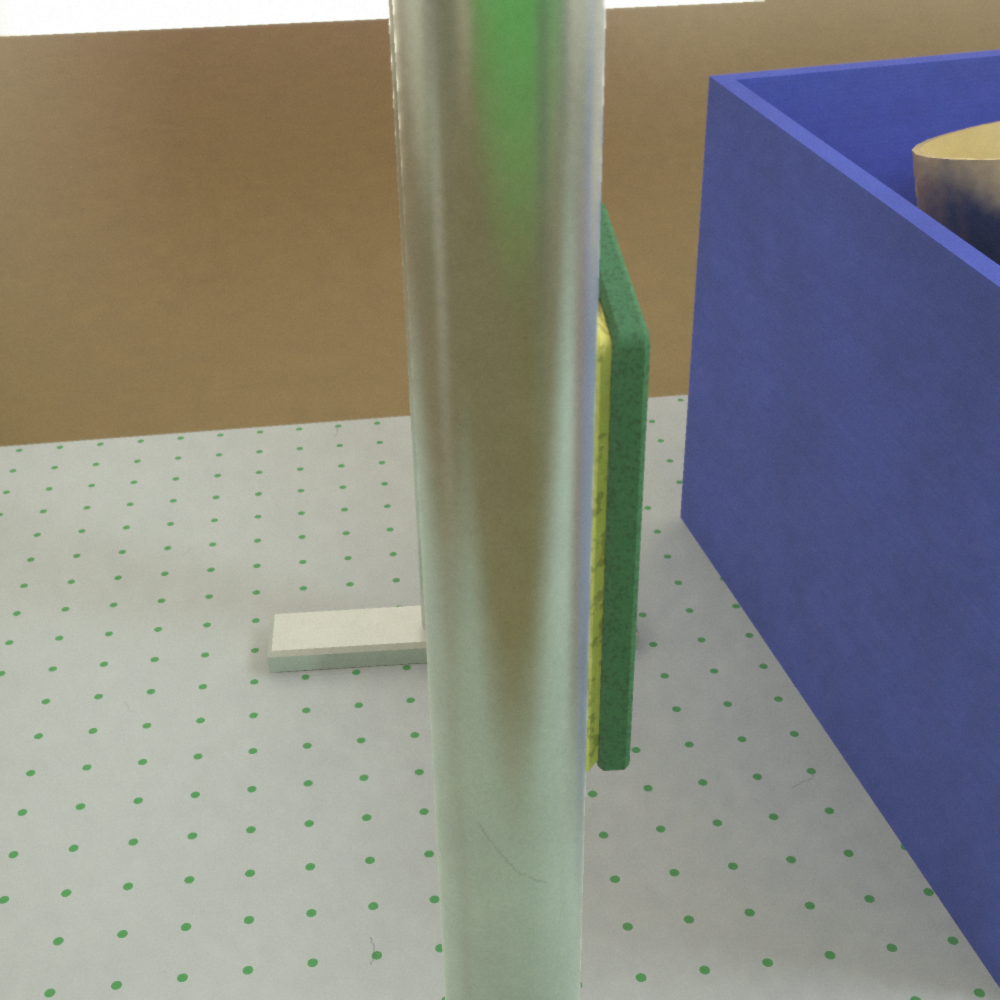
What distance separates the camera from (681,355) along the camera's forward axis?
262.2 cm

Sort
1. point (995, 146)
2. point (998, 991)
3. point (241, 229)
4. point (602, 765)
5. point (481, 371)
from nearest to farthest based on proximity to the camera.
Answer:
1. point (481, 371)
2. point (602, 765)
3. point (998, 991)
4. point (995, 146)
5. point (241, 229)

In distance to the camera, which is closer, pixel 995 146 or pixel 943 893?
pixel 943 893

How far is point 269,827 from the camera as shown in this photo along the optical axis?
533 millimetres

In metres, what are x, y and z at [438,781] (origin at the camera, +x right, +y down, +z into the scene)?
(-0.011, 0.049, 0.245)

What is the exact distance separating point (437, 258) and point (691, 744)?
411 mm

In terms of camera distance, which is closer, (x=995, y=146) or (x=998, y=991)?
(x=998, y=991)

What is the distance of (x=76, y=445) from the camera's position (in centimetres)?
77.7

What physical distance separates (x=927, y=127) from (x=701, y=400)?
6.07 inches

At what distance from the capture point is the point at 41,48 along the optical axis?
4.50 metres

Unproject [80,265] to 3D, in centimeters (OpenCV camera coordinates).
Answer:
(-89.5, -50.0, 301.8)

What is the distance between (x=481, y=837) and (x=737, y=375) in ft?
1.30

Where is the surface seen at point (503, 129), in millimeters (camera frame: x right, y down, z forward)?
(0, -46, 175)

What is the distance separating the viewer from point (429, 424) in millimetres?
204

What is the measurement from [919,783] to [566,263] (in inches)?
14.44

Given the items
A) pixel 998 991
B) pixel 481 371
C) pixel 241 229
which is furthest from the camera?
pixel 241 229

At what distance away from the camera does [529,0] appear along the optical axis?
6.60 inches

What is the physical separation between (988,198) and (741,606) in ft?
0.78

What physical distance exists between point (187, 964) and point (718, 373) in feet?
1.09

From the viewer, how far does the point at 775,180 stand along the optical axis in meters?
0.54

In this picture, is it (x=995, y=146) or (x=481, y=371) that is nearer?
(x=481, y=371)

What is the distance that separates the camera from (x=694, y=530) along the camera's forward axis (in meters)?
0.69

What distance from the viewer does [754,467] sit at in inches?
23.83
